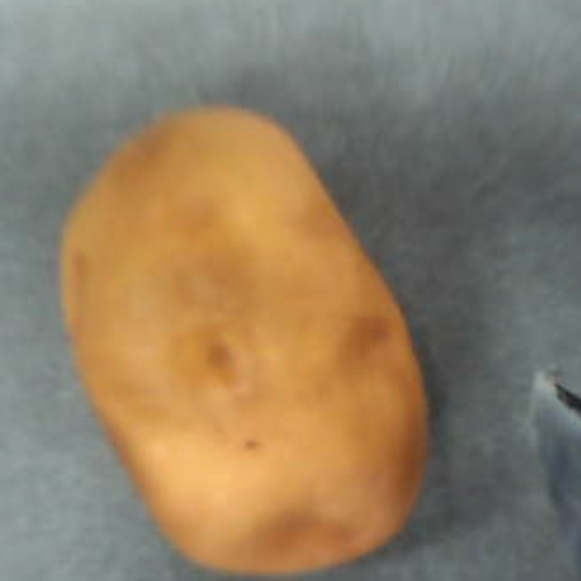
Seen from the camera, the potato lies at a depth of 13.3 cm.
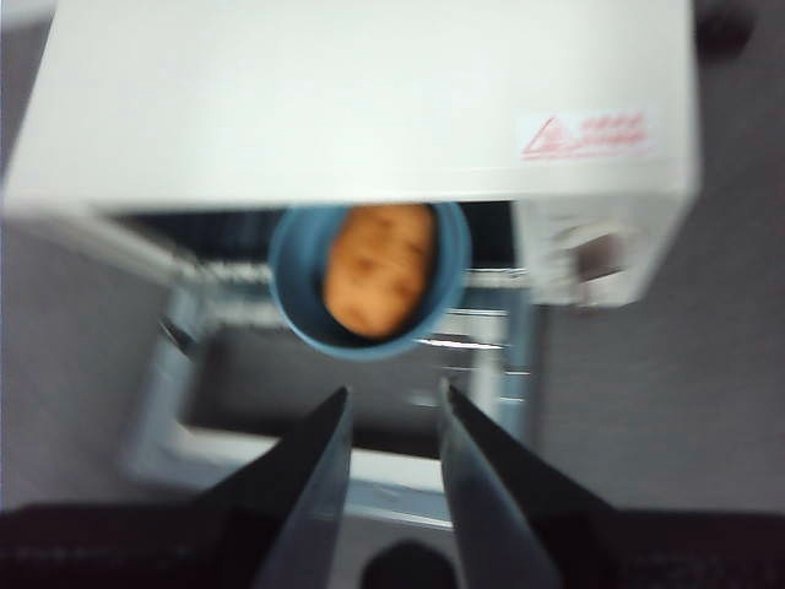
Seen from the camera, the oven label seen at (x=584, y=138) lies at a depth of 23.7 cm.
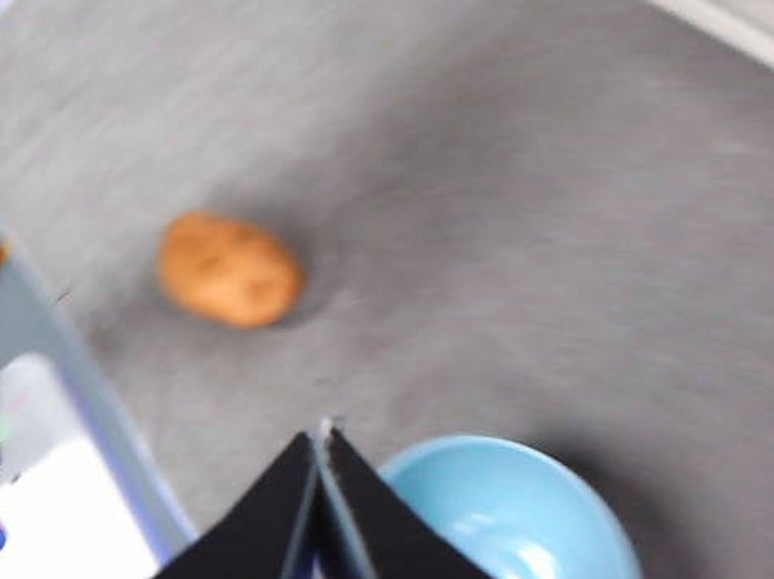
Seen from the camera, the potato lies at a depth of 42.2 cm.
